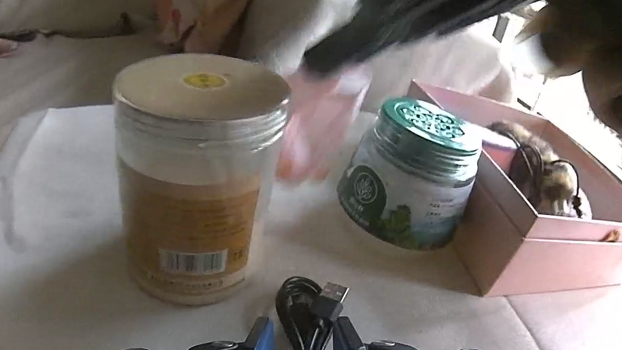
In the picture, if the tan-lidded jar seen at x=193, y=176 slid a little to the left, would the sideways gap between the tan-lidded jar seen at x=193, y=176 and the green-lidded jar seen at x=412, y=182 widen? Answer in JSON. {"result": "yes"}
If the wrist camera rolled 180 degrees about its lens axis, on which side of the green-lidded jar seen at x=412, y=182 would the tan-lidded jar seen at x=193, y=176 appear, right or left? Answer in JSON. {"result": "right"}
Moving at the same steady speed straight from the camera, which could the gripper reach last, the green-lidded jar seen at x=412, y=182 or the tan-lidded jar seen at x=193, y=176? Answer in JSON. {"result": "the green-lidded jar"}
